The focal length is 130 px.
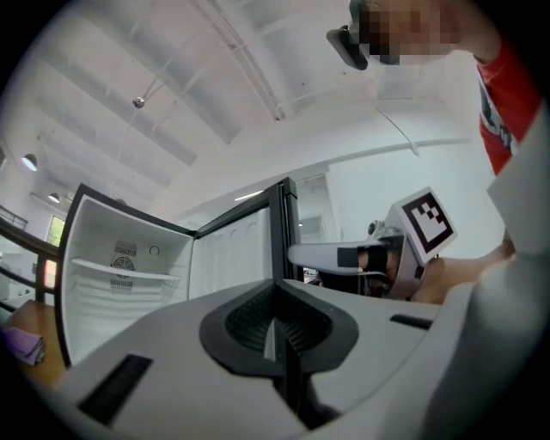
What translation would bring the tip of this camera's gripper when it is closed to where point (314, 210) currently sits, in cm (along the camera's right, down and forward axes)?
(107.1, -26.0, 338.1)

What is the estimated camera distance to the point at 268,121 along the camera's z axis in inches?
89.06

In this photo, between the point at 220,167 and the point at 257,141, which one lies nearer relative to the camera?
the point at 257,141

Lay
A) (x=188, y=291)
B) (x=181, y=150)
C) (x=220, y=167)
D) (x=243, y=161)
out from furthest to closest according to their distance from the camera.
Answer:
(x=181, y=150)
(x=220, y=167)
(x=243, y=161)
(x=188, y=291)

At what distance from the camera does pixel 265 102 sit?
173.4 cm

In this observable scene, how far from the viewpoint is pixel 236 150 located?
7.570 feet

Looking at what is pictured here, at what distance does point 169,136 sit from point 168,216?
2085mm

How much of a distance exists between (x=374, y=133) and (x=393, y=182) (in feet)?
2.303

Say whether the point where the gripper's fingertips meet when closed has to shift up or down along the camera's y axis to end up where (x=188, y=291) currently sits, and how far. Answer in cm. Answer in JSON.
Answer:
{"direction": "down", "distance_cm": 22.5}

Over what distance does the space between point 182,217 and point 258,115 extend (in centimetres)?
286.2

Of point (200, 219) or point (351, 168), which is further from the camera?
point (200, 219)

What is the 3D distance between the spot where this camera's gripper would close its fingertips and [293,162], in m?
1.650

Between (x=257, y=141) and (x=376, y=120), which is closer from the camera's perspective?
(x=376, y=120)

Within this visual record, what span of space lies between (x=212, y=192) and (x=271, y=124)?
5.515 ft

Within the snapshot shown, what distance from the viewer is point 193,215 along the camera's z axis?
8.760ft

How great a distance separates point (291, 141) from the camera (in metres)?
1.717

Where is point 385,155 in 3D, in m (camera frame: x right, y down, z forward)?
(1.279, -0.736, 1.144)

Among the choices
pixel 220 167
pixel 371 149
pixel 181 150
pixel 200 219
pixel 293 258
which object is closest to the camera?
pixel 293 258

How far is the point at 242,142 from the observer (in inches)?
91.53

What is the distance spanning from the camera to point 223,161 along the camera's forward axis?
7.839ft

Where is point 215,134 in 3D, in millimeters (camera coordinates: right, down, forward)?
(-1270, -1788, 2330)

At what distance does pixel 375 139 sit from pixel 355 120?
48.5cm

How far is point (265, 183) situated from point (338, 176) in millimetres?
945

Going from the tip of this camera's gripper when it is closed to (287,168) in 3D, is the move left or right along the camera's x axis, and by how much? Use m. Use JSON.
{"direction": "right", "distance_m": 0.148}

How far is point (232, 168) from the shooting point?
212.9 centimetres

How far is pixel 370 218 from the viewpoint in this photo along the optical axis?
1075mm

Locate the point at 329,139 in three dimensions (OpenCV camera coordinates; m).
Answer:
(0.703, -1.019, 1.451)
